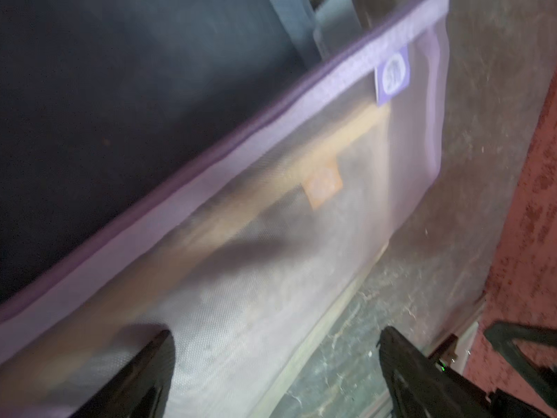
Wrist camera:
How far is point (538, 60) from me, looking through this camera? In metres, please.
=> Close to 0.33 metres.
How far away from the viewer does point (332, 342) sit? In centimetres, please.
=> I'd say 18 centimetres.
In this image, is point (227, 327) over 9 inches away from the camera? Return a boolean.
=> false
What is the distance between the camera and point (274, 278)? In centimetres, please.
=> I'd say 12 centimetres.
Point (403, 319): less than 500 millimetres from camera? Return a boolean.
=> true
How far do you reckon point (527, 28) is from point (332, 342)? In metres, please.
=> Roughly 0.40 metres.
